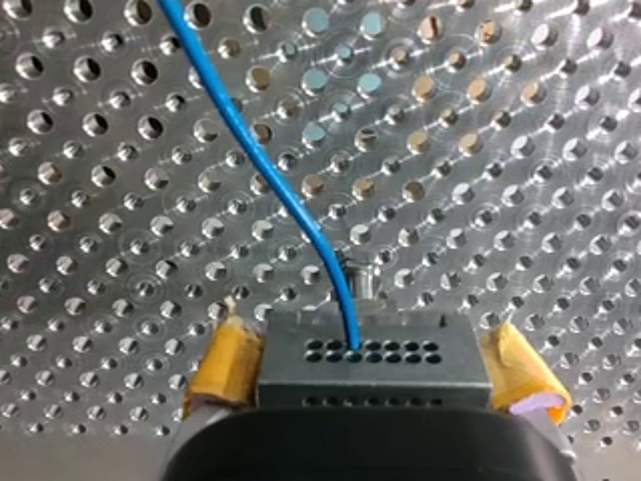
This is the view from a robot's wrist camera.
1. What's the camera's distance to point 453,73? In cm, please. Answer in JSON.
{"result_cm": 21.8}
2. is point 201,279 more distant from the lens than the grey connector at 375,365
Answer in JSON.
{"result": true}
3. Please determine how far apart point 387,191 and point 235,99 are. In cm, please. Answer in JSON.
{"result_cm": 6.7}
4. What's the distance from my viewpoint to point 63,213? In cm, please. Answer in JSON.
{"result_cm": 24.9}
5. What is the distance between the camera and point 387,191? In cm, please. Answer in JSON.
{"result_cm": 23.9}
